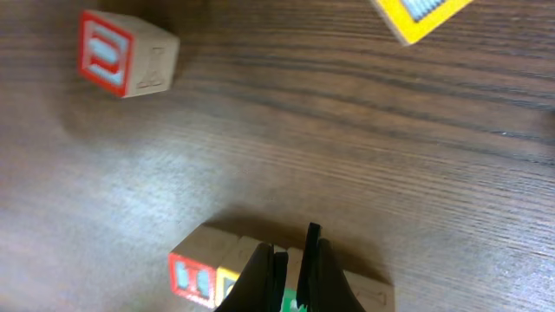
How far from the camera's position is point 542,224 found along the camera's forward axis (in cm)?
11.5

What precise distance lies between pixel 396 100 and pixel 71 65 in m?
0.193

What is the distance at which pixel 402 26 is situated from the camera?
84mm

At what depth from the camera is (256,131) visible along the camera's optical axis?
0.147 metres

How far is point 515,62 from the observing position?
0.102 m

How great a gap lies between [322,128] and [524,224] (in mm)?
94

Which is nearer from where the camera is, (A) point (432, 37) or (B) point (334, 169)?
(A) point (432, 37)

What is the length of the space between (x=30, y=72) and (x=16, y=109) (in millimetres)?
40

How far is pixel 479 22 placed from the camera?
0.333 ft

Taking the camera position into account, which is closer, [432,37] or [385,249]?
[432,37]

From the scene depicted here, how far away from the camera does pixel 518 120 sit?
0.107m

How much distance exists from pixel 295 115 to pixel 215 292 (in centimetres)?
10.5

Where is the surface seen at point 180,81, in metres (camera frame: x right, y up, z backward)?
(-0.051, 0.040, -0.153)

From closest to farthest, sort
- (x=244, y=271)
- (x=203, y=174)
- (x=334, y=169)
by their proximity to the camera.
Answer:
1. (x=244, y=271)
2. (x=334, y=169)
3. (x=203, y=174)

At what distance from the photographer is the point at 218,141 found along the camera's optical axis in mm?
157

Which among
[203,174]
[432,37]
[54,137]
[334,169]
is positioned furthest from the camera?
[54,137]

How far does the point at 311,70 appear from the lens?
5.02 inches

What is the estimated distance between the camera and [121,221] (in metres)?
0.211

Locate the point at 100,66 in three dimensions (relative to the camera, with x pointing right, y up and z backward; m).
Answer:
(-0.081, 0.041, -0.130)

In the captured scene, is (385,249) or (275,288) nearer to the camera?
(275,288)

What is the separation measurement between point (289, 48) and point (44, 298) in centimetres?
36.7

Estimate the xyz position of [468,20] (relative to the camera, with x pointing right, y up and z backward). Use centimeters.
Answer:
(7.1, 5.0, -10.2)

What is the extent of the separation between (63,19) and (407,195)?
0.217 metres
